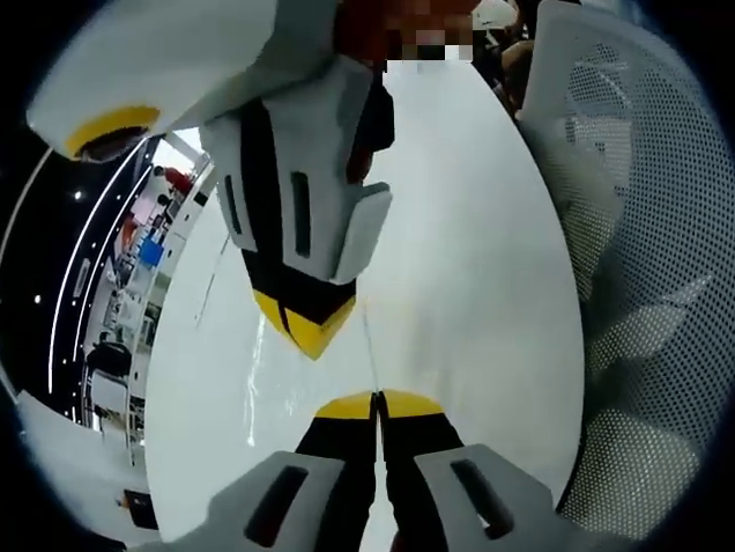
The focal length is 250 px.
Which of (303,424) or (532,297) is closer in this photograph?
(532,297)

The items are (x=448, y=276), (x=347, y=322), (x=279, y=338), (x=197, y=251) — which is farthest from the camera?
(x=197, y=251)

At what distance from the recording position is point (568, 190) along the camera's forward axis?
0.473 ft

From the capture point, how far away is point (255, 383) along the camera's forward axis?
9.88 inches

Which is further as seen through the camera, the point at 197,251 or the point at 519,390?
the point at 197,251

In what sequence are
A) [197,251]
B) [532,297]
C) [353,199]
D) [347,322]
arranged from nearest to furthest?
1. [353,199]
2. [532,297]
3. [347,322]
4. [197,251]

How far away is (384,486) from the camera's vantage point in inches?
5.24

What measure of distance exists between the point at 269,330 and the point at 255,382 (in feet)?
0.221

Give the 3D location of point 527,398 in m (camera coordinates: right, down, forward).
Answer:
(0.101, 0.077, 0.116)

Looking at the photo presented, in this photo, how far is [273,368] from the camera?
0.804ft

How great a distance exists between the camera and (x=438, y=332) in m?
0.170

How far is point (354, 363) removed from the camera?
0.642 ft

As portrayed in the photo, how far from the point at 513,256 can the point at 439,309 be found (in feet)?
0.231

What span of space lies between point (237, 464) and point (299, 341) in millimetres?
276

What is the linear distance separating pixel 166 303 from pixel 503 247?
1.068m

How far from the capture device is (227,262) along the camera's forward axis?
0.446m

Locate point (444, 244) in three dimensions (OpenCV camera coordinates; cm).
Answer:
(6.4, -2.6, 19.8)

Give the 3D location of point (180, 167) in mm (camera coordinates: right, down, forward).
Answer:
(-4328, -2508, 4007)

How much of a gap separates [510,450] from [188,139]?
259.79 inches

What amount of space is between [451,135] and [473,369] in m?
0.260

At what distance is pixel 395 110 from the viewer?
35.7 centimetres

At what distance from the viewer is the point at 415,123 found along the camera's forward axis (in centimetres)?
30.5

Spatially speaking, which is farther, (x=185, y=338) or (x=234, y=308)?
(x=185, y=338)
